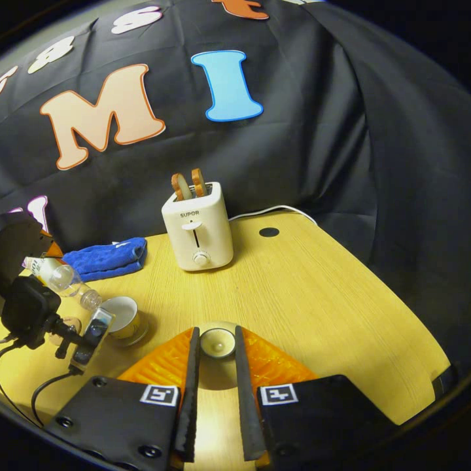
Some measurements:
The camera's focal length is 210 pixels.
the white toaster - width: 12.4cm
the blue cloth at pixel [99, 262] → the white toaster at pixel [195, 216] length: 33.6cm
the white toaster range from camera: 38.6cm
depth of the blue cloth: 51.6cm
